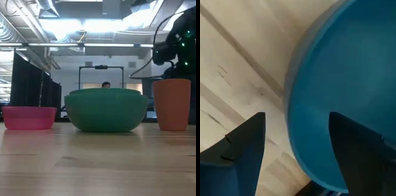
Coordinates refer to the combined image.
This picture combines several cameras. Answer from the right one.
Which way should the end effector shift to line up with the dark teal-blue bowl @ (383, 70), left or right? Right for the dark teal-blue bowl @ (383, 70).
Distance the end effector must still advance to come level with the dark teal-blue bowl @ (383, 70) in metres? Roughly is fine. 0.09 m ahead.
